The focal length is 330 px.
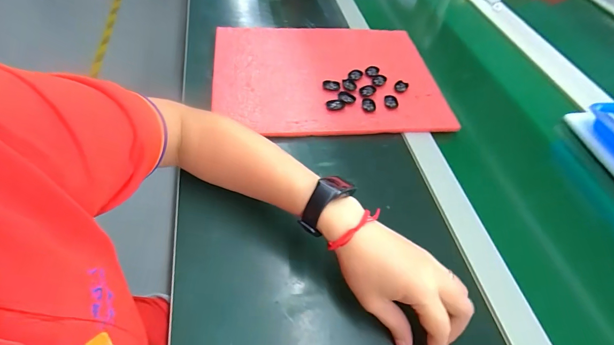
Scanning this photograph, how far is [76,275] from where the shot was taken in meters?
0.214

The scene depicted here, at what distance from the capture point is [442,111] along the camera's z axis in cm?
47.9

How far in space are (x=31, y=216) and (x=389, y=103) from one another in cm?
42.3

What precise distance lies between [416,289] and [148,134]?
25.2cm

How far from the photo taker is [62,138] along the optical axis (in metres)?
0.214

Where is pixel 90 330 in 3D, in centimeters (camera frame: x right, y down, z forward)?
(-14.1, 10.3, 21.4)

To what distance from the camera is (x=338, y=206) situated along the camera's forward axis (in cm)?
29.0

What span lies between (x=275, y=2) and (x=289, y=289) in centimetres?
69.2

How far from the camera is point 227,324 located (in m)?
0.292

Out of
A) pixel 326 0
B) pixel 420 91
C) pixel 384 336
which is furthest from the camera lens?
pixel 326 0

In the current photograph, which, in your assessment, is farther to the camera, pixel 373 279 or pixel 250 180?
pixel 250 180

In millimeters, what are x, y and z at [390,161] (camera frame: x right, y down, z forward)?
(111, -15, 434)

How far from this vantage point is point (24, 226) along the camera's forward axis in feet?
0.611

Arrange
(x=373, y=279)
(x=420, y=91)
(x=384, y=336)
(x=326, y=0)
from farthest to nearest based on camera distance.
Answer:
(x=326, y=0)
(x=420, y=91)
(x=384, y=336)
(x=373, y=279)

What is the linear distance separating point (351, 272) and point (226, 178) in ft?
0.525

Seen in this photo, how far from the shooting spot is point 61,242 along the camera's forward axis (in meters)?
0.206

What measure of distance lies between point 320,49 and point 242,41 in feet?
0.434

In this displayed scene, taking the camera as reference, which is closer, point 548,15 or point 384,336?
point 384,336

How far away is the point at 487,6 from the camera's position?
2.606 ft

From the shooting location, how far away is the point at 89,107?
24.1cm

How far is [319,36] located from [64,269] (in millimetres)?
500

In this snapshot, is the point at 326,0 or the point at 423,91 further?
the point at 326,0

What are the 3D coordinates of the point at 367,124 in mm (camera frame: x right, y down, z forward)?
(84, -67, 453)
